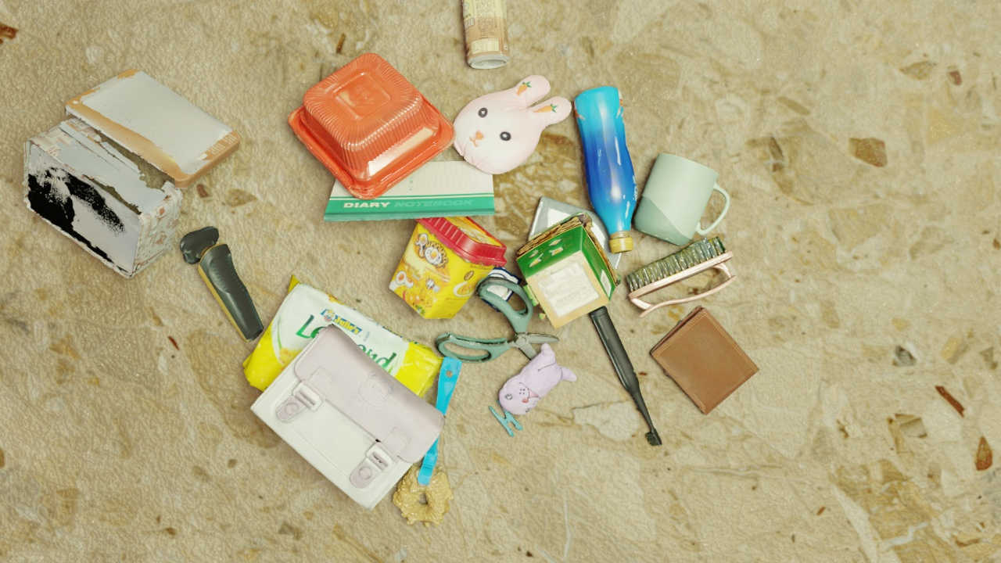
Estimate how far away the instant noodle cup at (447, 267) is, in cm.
94.3
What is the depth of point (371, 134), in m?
0.88
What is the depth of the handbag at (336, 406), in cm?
90.0
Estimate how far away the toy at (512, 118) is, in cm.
96.0
